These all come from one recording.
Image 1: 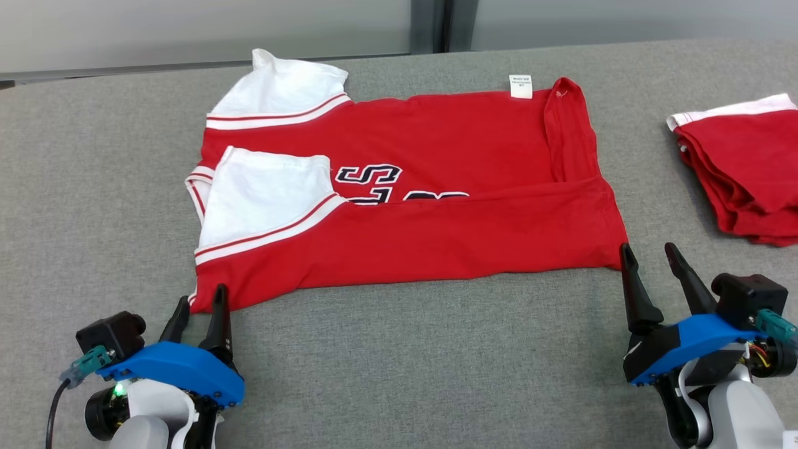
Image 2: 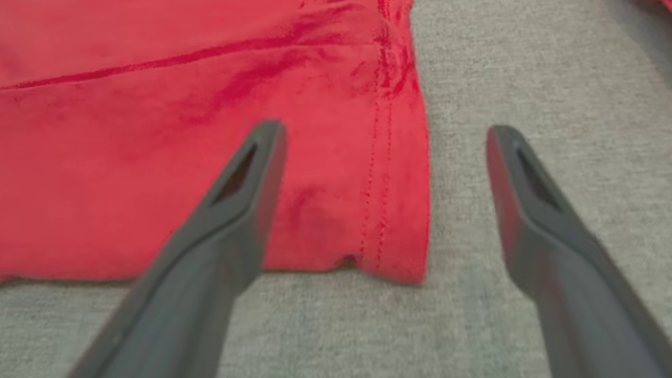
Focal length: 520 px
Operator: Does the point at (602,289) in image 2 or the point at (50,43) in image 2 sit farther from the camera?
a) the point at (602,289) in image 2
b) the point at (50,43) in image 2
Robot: b
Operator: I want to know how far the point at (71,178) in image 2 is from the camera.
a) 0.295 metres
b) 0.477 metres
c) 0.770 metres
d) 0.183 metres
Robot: d
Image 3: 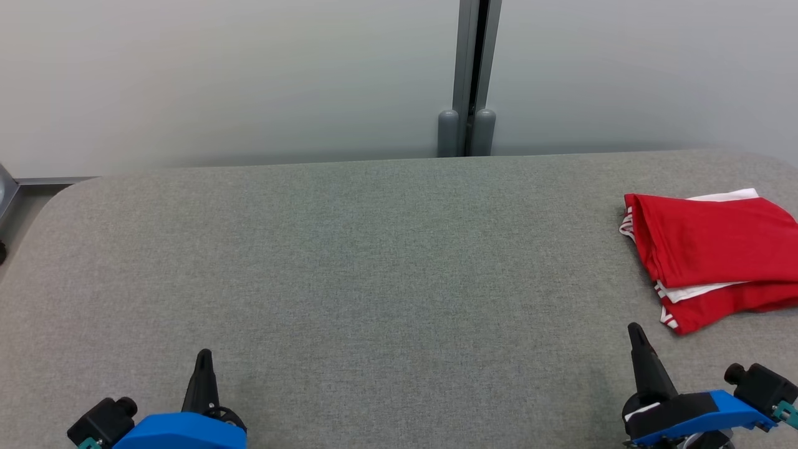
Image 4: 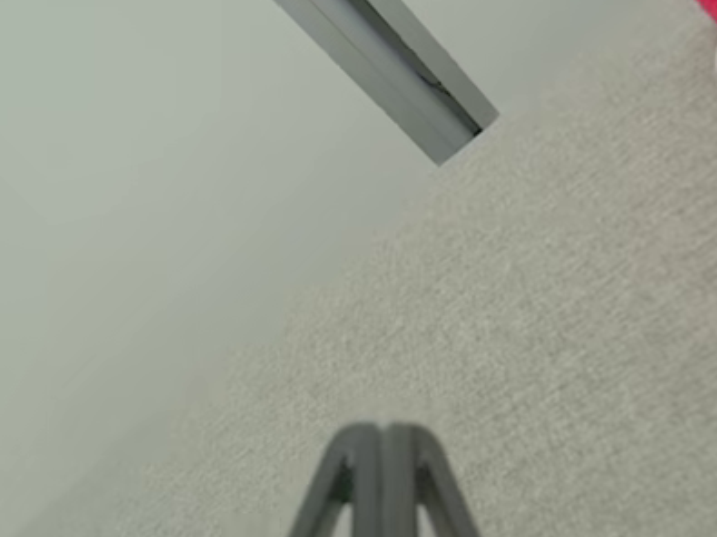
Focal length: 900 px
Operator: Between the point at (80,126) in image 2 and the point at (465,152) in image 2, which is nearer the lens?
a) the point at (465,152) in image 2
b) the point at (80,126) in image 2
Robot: a
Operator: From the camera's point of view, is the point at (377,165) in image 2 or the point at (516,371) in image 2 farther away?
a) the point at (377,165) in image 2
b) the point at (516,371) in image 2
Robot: a
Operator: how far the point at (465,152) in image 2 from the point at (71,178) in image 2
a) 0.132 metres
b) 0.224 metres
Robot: a
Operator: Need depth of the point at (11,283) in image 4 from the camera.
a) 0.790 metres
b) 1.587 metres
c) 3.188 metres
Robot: a
